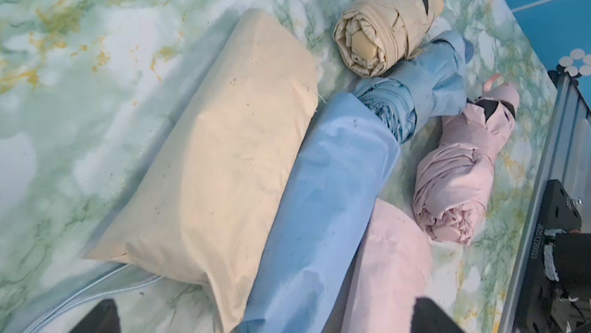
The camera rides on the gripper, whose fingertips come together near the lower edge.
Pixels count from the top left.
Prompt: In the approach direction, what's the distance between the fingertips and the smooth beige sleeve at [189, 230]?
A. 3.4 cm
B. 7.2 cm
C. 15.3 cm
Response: B. 7.2 cm

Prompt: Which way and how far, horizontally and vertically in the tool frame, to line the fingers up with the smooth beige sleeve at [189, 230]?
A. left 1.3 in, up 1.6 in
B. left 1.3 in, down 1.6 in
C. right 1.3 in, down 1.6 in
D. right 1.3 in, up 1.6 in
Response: B. left 1.3 in, down 1.6 in

